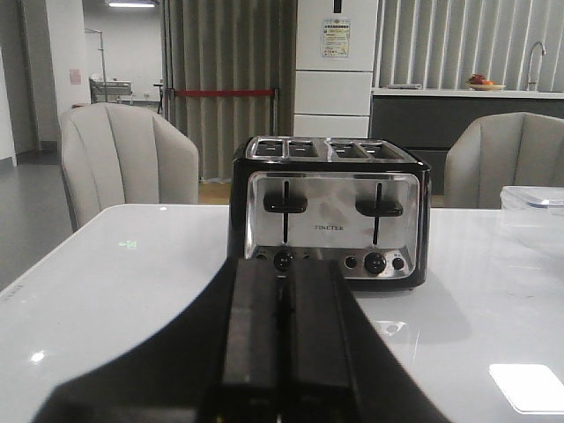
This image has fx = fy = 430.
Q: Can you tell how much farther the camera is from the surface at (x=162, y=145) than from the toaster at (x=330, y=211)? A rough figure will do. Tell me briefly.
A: By about 112 cm.
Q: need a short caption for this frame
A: Gripper facing a shiny toaster on a white table.
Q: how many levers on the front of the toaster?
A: There are two levers on the front.
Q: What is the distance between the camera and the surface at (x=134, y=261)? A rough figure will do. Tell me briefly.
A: 66 cm.
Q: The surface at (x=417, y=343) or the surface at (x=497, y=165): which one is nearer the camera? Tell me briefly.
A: The surface at (x=417, y=343), by the look of it.
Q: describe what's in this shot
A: A black and silver toaster sits on a glossy white table with the dark gripper in front of it, and padded chairs, a curtain and a counter are visible behind.
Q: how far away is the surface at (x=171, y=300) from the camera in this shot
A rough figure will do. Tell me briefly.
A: Roughly 55 cm.
